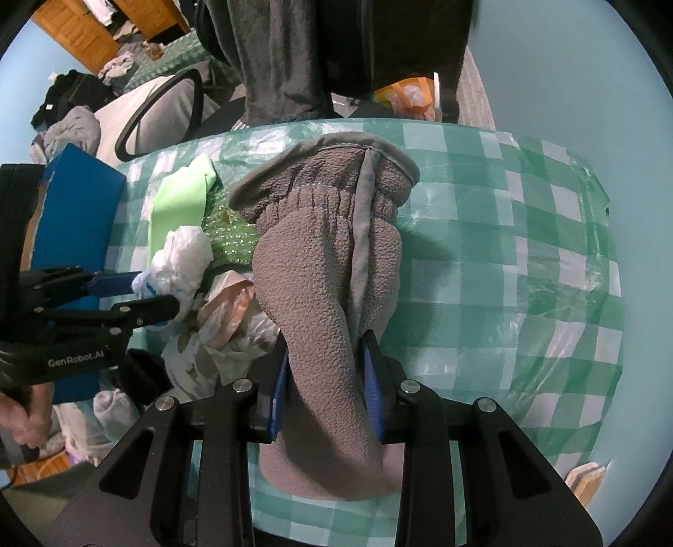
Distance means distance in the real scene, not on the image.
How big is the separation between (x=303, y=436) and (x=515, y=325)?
0.156 metres

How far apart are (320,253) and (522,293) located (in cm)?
15.2

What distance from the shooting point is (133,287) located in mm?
167

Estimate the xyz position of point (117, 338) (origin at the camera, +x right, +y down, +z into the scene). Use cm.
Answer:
(-10.6, 3.4, 9.8)

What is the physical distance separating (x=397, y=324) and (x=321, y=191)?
101 millimetres

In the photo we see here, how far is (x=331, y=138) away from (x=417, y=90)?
0.699 metres

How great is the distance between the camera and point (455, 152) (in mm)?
177

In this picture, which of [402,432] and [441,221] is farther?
[441,221]

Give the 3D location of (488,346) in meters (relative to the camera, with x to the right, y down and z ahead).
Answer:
(0.111, 0.051, 0.148)

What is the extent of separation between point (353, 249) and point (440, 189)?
0.108 meters

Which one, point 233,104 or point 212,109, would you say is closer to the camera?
point 233,104

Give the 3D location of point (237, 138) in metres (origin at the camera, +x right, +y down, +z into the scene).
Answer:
(-0.088, -0.133, 0.224)

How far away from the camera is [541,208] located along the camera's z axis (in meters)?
0.152

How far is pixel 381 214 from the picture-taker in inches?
4.72

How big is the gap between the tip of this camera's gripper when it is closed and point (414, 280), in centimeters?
7.7

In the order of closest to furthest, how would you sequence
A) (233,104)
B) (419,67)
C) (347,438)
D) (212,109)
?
(347,438)
(233,104)
(419,67)
(212,109)

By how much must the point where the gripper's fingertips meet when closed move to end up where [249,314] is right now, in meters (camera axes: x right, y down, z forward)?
(-0.051, -0.009, 0.036)

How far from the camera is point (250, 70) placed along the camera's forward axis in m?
0.414

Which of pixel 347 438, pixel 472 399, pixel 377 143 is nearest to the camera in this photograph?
pixel 347 438

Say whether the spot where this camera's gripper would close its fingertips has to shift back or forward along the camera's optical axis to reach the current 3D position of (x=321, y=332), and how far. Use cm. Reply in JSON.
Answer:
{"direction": "back", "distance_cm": 3.3}

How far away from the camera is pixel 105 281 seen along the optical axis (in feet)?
0.491

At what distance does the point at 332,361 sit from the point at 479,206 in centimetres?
15.8

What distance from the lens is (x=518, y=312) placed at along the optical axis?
146mm

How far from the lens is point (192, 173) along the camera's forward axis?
21.2 cm

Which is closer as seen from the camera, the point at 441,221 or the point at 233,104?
the point at 441,221

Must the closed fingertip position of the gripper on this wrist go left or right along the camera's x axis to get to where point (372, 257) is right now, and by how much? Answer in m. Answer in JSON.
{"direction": "right", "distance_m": 0.021}

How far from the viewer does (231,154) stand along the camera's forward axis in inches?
8.72
